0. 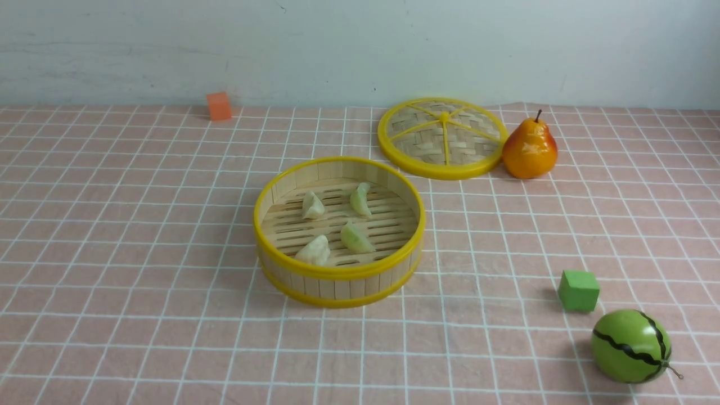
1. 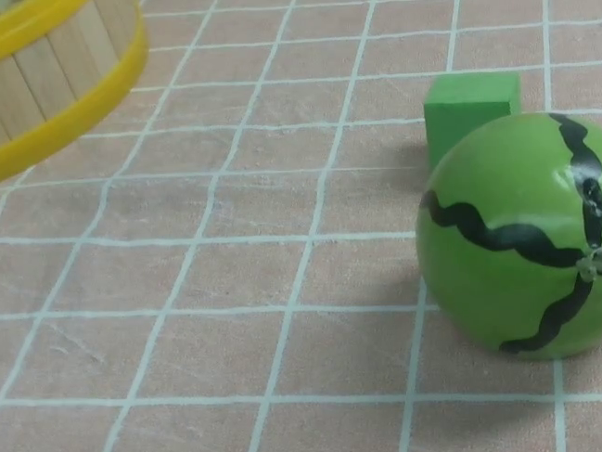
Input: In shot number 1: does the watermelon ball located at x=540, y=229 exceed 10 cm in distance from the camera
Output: Yes.
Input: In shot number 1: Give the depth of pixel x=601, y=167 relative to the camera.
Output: Its depth is about 22.9 cm.
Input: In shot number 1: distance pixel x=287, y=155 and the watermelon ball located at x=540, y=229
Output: 18.6 cm
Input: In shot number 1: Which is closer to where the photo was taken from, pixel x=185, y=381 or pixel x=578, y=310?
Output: pixel x=578, y=310
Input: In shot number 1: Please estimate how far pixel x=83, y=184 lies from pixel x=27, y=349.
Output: It's about 10.0 cm.
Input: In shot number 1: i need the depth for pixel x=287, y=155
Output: Depth: 39.3 cm.
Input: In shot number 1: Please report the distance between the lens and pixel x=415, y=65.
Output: Its depth is about 43.0 cm.
